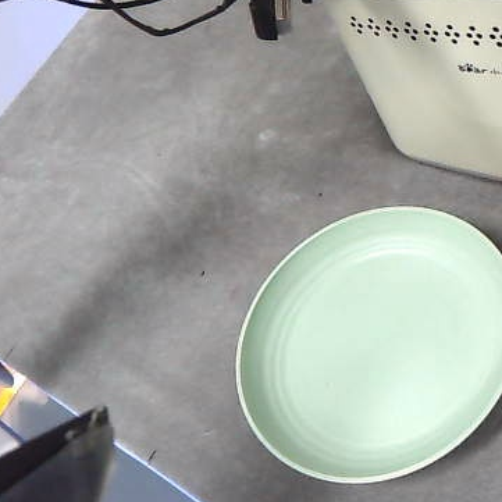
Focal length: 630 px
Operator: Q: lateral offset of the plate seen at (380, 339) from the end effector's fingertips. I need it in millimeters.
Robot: Right: 32 mm
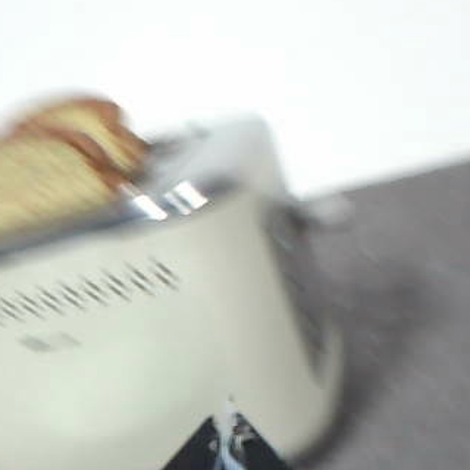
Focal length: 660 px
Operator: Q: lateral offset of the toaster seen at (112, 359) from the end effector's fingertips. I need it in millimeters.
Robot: Left: 61 mm
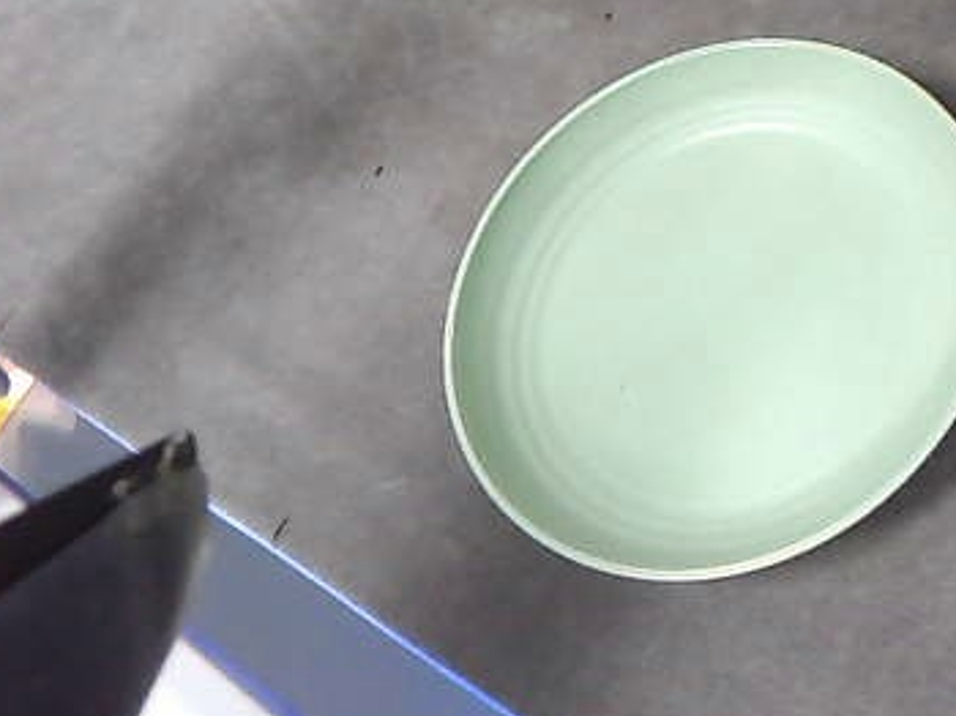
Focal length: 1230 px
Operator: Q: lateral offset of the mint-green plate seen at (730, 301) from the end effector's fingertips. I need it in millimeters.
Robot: Right: 32 mm
